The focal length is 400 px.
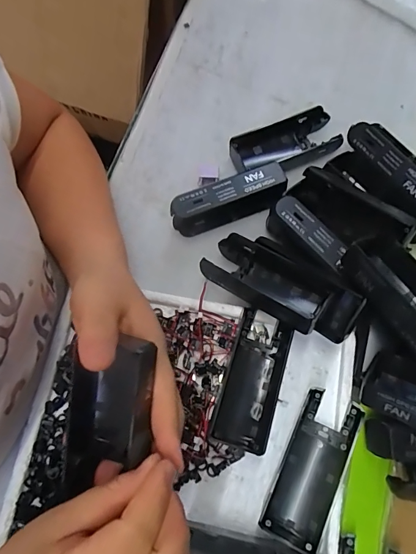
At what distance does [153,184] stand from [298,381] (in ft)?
0.77

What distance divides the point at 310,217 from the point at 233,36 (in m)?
0.26

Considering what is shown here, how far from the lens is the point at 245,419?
12.47 inches

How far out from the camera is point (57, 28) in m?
0.53

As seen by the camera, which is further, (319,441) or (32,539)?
(319,441)

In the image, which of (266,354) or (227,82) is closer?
(266,354)

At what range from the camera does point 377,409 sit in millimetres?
292

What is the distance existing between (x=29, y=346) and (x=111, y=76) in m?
0.42

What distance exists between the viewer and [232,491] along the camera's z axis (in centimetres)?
30.9

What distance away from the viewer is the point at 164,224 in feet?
1.29

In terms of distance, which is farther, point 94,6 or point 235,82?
point 94,6

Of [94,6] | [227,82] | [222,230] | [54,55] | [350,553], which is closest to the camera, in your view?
[350,553]

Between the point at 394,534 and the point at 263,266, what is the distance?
229mm

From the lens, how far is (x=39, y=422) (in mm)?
320

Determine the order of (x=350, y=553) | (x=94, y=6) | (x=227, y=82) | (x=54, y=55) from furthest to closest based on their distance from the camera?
(x=54, y=55) > (x=94, y=6) > (x=227, y=82) > (x=350, y=553)

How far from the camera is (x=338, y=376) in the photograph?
1.079 ft

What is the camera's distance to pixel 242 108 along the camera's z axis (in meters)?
0.43

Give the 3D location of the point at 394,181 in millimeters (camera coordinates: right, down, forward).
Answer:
(174, -89, 369)

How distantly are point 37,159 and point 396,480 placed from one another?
0.38 metres

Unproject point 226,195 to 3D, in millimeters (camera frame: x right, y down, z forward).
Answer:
(17, -72, 353)

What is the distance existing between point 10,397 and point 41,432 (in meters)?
0.07

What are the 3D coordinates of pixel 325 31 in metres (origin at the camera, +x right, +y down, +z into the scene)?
(0.135, -0.283, 0.455)

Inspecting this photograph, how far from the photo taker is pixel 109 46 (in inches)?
20.49
